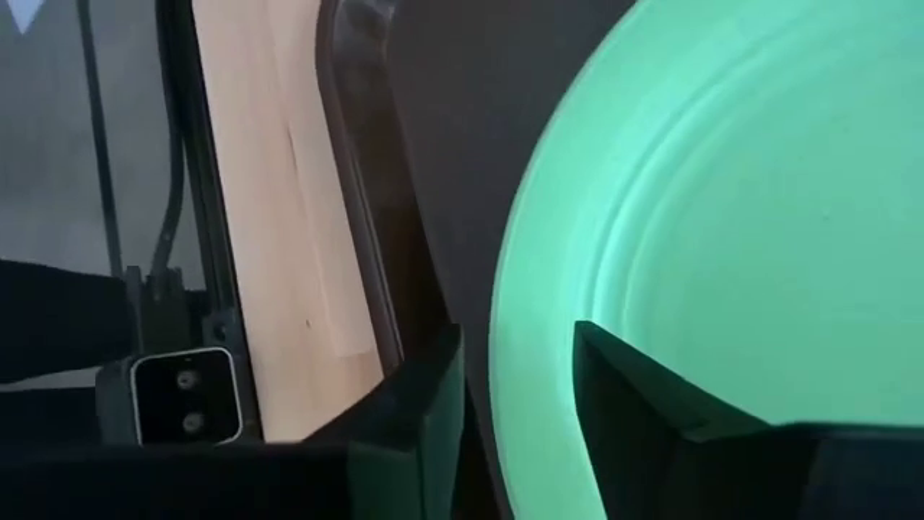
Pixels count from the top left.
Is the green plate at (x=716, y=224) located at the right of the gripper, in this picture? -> yep
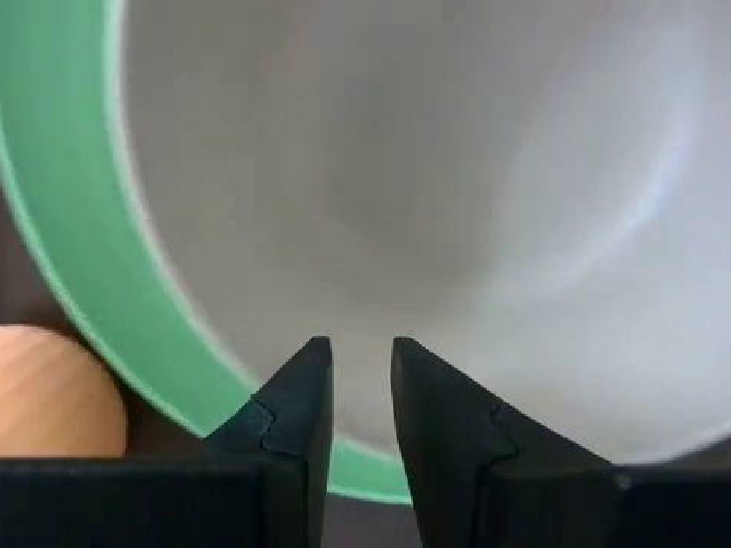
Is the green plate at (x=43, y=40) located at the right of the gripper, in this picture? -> nope
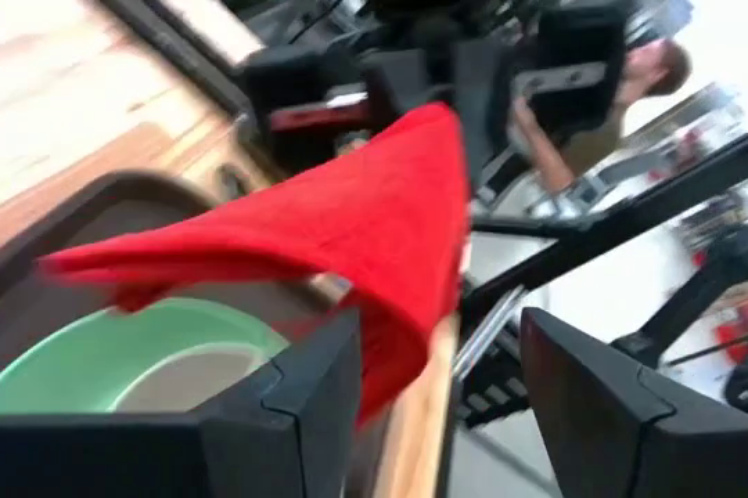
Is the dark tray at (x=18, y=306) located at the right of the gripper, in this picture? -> nope
